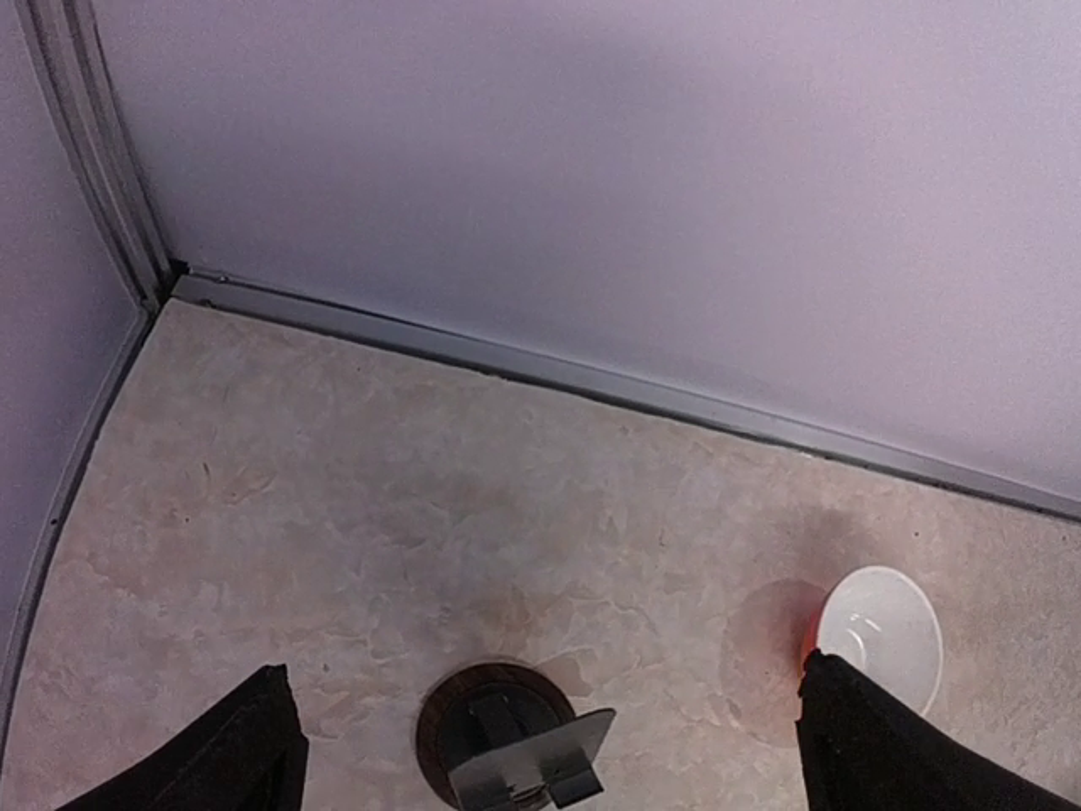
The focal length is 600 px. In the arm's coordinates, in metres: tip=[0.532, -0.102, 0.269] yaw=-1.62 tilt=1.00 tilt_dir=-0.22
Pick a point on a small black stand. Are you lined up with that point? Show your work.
Small black stand: at (531, 742)
Spot straight below the gripper: (439, 714)
Offset right in the image ~ 0.023 m
Offset up in the image ~ -0.011 m
Image right, in the arm's axes = (cos(yaw), sin(yaw)) = (cos(-1.62), sin(-1.62)) = (-0.049, -0.999)
Image up, in the arm's axes = (-sin(yaw), cos(yaw)) = (0.999, -0.049)
Move = offset right * image right + offset up * image up = 0.023 * (-0.049, -0.999) + (-0.011) * (0.999, -0.049) = (-0.012, -0.022) m
Goal = tip + move = (0.532, -0.102) + (-0.012, -0.022) = (0.520, -0.124) m
Distance to move = sqrt((-0.012)**2 + (-0.022)**2) = 0.025 m
Lined up (within 0.02 m)? 0.025 >= 0.02, so no
